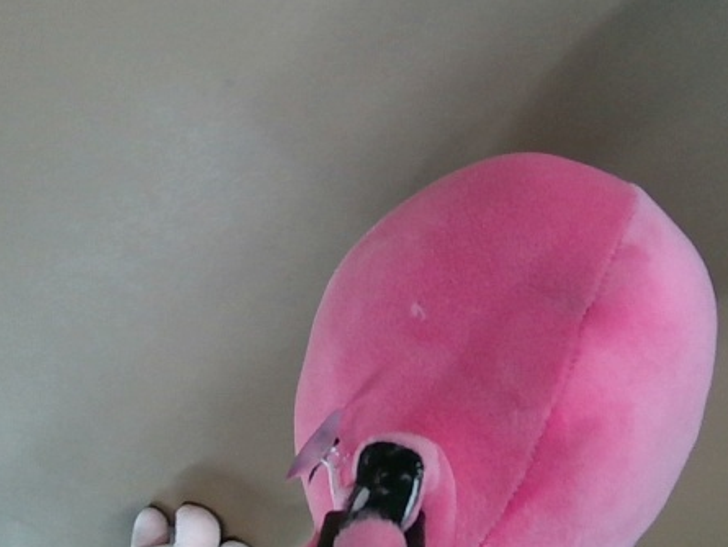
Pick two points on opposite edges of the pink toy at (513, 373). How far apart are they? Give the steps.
True size ≈ 12.6 cm
Endpoints: (328, 286), (686, 455)
Size in the image = √((686 − 328)² + (455 − 286)²) = 396 px
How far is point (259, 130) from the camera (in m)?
0.352
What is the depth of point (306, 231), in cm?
38.4
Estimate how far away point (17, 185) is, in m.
0.407
